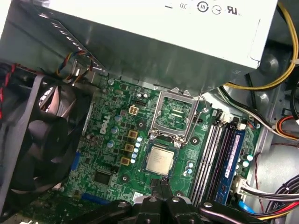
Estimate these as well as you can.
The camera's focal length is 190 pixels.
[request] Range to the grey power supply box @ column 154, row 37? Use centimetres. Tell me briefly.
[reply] Looking through the camera, the grey power supply box @ column 154, row 37 is about 10.8cm away.
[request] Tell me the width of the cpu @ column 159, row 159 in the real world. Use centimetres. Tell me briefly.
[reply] Measured across, the cpu @ column 159, row 159 comes to 3.4cm.
